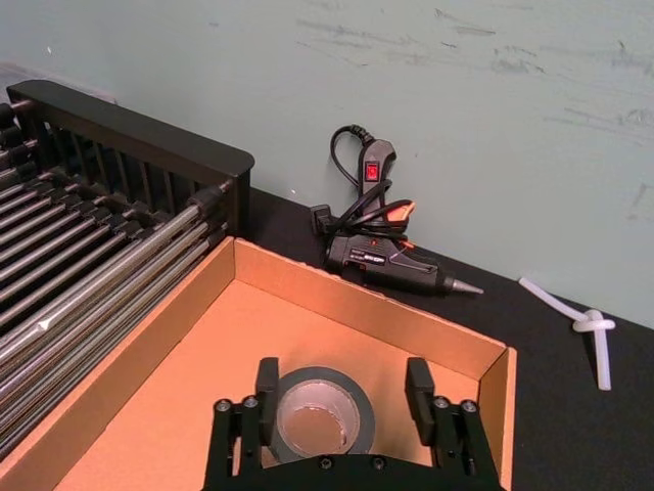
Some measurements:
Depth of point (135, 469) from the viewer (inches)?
Estimated at 7.9in.
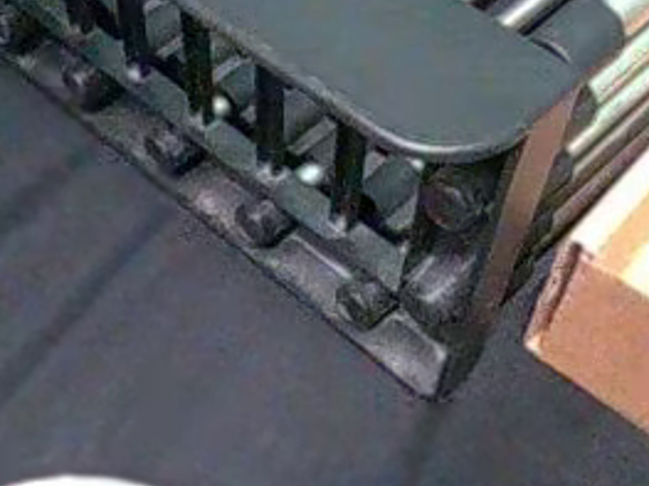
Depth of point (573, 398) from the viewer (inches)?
Estimated at 8.5in.
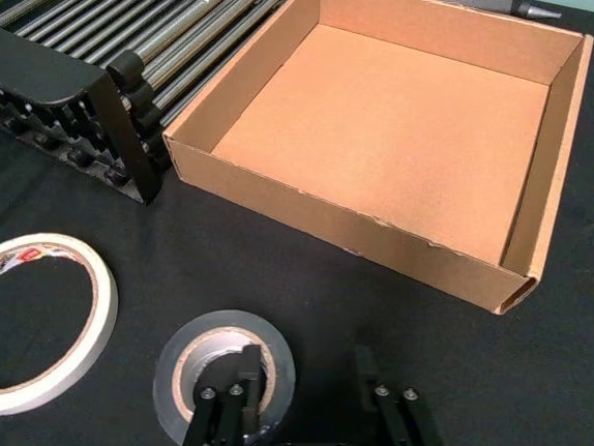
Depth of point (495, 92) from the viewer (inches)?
Estimated at 11.8in.
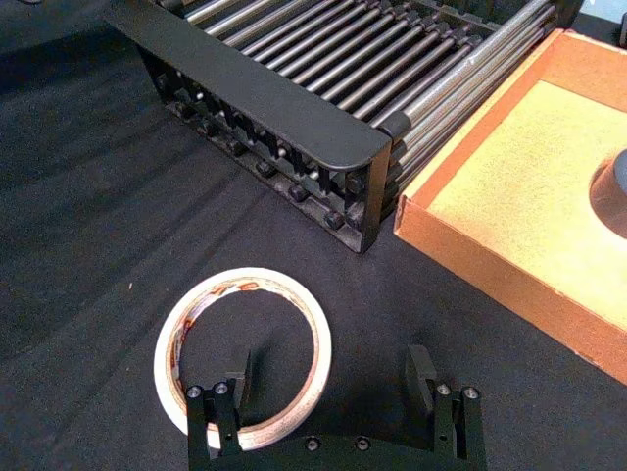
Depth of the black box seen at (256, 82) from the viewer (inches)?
Estimated at 7.6in.
